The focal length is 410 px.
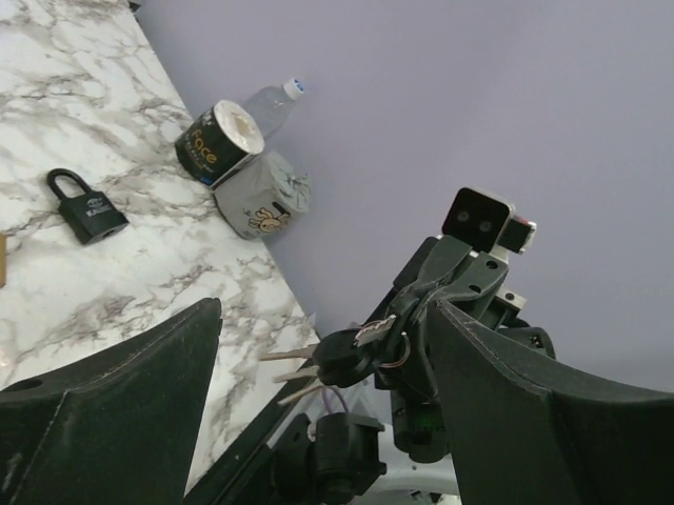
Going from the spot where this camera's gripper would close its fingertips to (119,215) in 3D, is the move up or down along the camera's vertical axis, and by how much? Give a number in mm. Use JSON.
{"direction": "up", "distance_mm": 68}

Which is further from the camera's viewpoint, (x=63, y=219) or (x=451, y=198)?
(x=451, y=198)

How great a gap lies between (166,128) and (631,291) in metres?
0.769

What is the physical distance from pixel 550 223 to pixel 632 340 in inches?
8.84

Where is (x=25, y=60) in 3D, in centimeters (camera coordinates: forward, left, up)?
(49.3, 37.9, 23.8)

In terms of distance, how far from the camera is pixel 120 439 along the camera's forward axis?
0.269 feet

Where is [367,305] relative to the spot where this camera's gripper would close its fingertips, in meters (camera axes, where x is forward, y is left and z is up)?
(0.615, -0.056, -0.070)

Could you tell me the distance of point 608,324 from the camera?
644mm

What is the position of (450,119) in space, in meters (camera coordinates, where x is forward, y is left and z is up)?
(0.645, -0.173, 0.217)

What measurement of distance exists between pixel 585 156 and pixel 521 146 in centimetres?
8.9

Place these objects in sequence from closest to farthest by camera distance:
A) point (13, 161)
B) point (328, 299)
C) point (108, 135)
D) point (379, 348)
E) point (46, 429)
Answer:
point (46, 429), point (379, 348), point (13, 161), point (108, 135), point (328, 299)

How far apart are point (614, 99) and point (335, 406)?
0.631 meters

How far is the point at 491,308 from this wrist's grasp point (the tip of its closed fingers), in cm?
16.6

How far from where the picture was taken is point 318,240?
0.765m

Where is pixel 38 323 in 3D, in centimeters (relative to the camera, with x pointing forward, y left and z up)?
(37.5, 27.7, -6.1)

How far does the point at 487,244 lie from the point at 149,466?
26.8 cm

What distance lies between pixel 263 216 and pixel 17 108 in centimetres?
32.9

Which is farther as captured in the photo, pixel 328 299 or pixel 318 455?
pixel 328 299

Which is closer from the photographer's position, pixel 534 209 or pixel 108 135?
pixel 108 135

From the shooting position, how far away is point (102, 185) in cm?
50.3

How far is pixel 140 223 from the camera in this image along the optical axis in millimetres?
526

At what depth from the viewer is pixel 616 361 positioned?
652 millimetres

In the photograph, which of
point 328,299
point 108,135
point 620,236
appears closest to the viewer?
point 108,135

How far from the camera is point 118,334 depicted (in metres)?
0.435

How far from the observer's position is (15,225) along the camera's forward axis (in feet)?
1.301

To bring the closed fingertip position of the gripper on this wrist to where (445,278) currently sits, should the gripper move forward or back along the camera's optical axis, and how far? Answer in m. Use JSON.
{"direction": "forward", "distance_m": 0.102}

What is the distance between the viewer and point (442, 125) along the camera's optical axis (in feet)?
2.136
